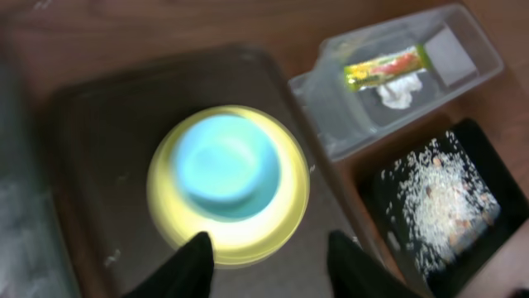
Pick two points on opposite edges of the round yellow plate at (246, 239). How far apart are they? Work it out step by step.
Physical span ≈ 19.2 cm
Opposite edges: (154, 156), (303, 212)
Span in pixels = sqrt((303 - 154)^2 + (212 - 156)^2) = 159 px
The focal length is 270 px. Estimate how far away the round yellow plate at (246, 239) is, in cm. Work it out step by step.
Depth = focal length * physical span / span in pixels = 270 * 19.2 / 159 = 32.6 cm
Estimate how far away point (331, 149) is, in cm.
38.9
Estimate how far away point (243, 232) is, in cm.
31.8
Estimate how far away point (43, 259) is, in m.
0.216
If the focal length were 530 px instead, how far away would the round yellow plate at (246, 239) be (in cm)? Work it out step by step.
Depth = focal length * physical span / span in pixels = 530 * 19.2 / 159 = 64.0 cm
